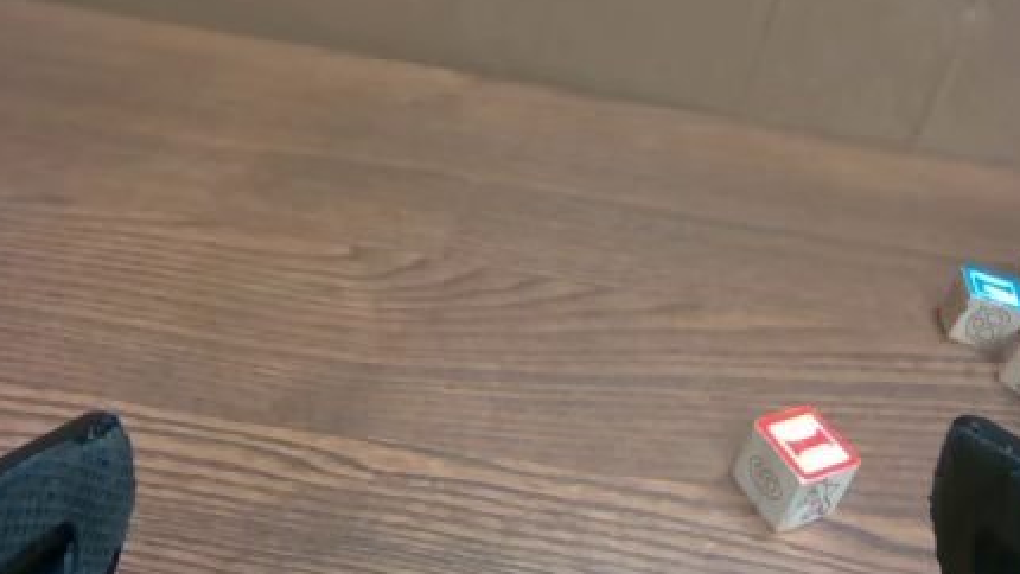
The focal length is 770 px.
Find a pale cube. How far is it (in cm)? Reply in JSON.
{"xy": [795, 466], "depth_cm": 27.9}
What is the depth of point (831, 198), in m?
0.533
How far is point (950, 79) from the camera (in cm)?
60.2
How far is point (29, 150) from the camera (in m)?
0.426
